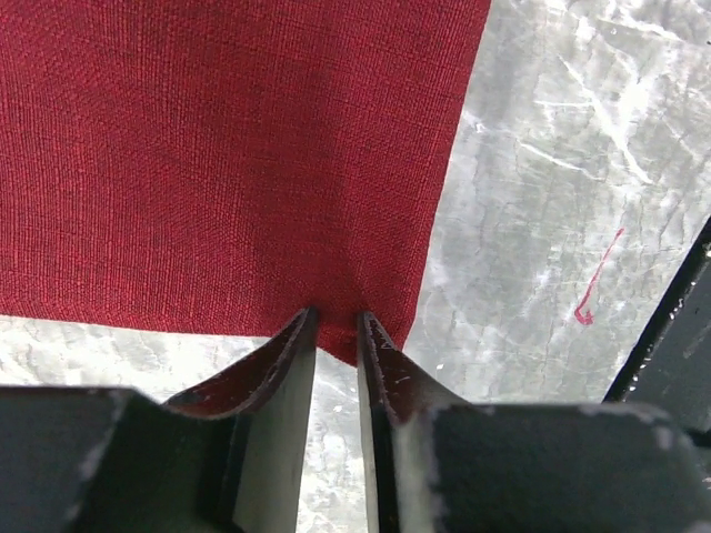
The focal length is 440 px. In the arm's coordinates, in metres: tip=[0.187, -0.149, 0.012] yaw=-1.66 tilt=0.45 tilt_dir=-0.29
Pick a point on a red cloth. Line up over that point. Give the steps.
Red cloth: pixel (223, 166)
Where the gripper would land: (336, 315)
Offset right in the picture ≈ -0.032 m
Offset up in the picture ≈ 0.053 m
Picture right, in the arm's axes = (cos(yaw), sin(yaw)) = (cos(-1.66), sin(-1.66)) = (-0.089, -0.996)
Picture up, in the arm's axes = (-sin(yaw), cos(yaw)) = (0.996, -0.089)
Move = offset right × picture right + offset up × picture up = -0.032 × (-0.089, -0.996) + 0.053 × (0.996, -0.089) = (0.056, 0.027) m
New position = tip + move = (0.187, -0.149) + (0.056, 0.027) = (0.243, -0.122) m
Distance to move = √(0.056² + 0.027²) = 0.062 m
Lined up already (within 0.02 m)? 0.062 ≥ 0.02, so no
